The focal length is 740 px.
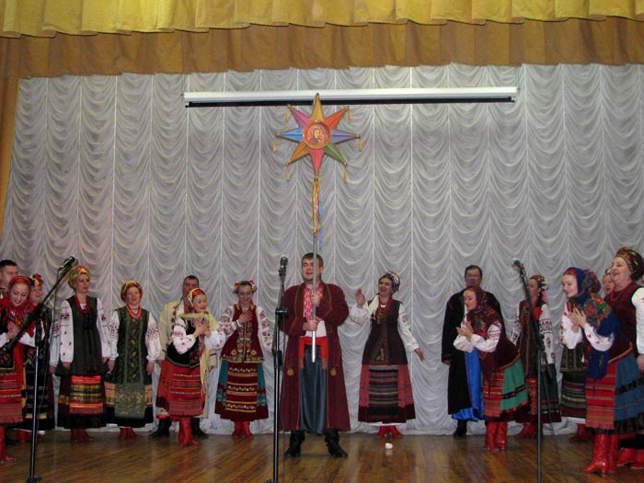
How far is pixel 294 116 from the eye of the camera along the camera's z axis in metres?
6.71

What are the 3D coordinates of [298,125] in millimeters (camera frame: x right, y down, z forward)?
(-223, -1103, 7061)

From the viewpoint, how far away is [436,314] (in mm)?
7131

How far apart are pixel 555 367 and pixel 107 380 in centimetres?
404

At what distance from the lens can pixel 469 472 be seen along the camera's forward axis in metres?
4.92

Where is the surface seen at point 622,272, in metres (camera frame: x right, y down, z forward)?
(1.88, 0.20, 4.67)

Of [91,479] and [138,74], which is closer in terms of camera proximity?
[91,479]

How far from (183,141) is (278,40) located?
1.40 m

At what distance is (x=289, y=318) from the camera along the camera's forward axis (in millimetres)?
5738

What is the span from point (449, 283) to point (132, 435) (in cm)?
326

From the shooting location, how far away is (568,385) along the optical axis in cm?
573

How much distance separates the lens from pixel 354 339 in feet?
23.4

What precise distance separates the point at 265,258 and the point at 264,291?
328 mm

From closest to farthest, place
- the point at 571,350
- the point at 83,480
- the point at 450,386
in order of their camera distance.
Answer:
the point at 83,480 < the point at 571,350 < the point at 450,386

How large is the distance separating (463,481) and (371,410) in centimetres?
186

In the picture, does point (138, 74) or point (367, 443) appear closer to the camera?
point (367, 443)

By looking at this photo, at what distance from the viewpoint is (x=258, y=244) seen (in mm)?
7359

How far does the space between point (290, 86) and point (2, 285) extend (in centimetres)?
329

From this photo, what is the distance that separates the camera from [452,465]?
5.21 metres

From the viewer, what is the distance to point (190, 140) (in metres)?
7.56

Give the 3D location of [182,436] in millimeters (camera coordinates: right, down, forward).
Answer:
(-1177, 1647, 6304)

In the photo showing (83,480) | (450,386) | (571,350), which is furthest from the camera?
(450,386)

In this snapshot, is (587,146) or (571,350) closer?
(571,350)
